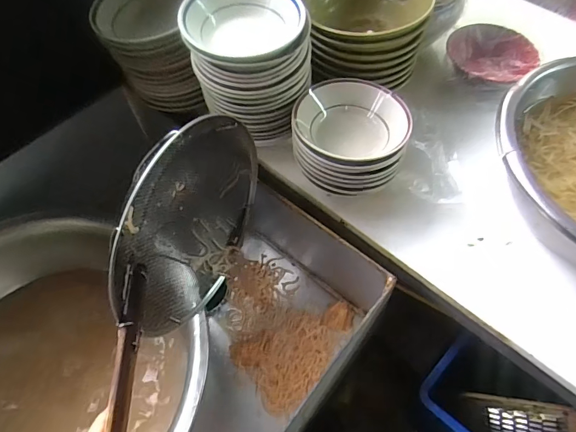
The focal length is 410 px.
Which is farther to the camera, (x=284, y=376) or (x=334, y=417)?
(x=334, y=417)

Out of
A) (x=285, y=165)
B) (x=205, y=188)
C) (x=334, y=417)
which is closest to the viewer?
(x=205, y=188)

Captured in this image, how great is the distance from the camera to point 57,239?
734 millimetres

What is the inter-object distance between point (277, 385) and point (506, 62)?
0.735m

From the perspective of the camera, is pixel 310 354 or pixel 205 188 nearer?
pixel 205 188

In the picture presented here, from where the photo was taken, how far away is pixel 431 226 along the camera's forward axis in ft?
2.101

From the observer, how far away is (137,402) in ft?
2.104

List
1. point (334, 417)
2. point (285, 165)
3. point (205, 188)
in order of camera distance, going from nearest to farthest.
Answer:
point (205, 188), point (285, 165), point (334, 417)

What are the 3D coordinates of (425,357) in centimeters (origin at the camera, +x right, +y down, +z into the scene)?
(27.8, 28.4, 82.0)

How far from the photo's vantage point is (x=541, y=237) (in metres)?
0.595

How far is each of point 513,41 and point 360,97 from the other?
0.379 meters

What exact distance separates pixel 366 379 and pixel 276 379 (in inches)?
22.66

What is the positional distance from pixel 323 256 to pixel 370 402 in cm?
61.6

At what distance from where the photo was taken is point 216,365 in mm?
733

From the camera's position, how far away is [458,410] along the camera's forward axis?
2.331 ft

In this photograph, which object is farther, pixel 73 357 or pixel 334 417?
pixel 334 417

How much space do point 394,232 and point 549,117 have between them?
325 millimetres

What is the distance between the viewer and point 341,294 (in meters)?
0.763

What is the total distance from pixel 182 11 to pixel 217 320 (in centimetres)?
50.4

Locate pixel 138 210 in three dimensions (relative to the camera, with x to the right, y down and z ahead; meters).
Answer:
(-0.175, -0.006, 0.501)

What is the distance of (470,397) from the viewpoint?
0.718m

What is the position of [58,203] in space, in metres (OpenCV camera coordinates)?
(-0.427, -0.023, 0.801)

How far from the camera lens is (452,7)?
765mm
